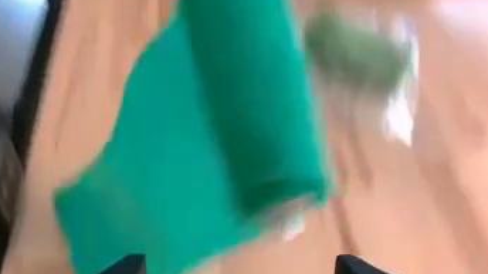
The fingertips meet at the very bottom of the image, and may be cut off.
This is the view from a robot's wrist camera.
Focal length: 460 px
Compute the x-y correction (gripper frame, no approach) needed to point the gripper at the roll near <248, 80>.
right 0.3cm, up 4.1cm
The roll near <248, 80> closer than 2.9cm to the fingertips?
no
